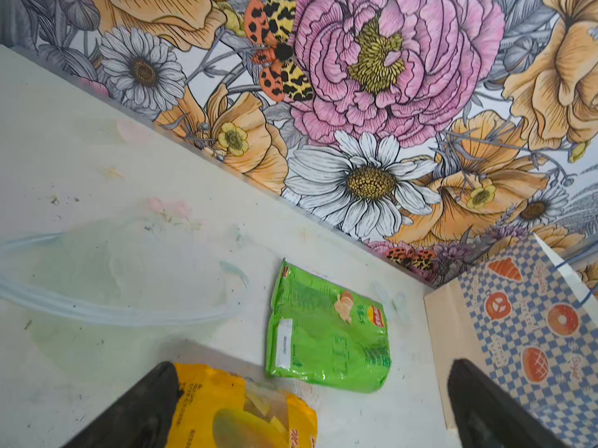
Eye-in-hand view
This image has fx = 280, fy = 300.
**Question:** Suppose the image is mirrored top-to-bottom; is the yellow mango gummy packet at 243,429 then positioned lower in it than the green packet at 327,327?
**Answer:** No

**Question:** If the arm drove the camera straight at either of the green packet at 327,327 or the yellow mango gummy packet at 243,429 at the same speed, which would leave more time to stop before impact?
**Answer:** The green packet

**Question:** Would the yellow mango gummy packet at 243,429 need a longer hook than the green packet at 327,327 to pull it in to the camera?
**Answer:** No

